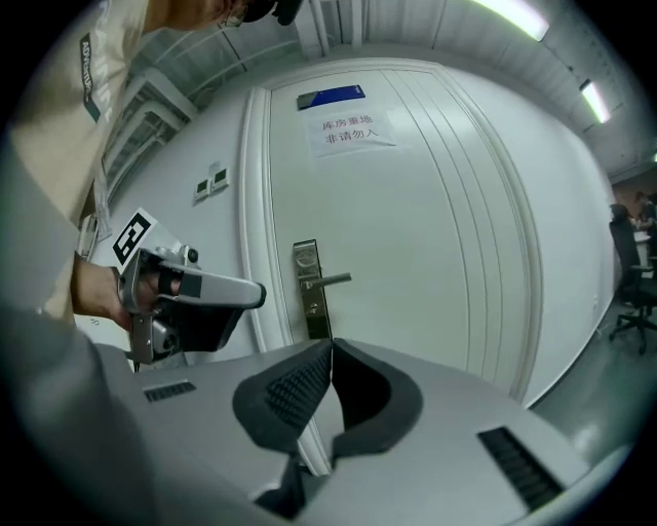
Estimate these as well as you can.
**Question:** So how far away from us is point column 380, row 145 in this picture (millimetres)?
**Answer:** 446 mm

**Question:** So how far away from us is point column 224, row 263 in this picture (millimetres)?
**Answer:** 497 mm

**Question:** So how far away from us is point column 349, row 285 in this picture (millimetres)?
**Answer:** 439 mm

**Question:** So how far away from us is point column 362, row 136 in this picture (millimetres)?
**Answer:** 456 mm

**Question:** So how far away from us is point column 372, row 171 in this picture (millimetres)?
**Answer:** 447 mm

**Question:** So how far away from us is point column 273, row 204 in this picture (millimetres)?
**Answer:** 487 mm

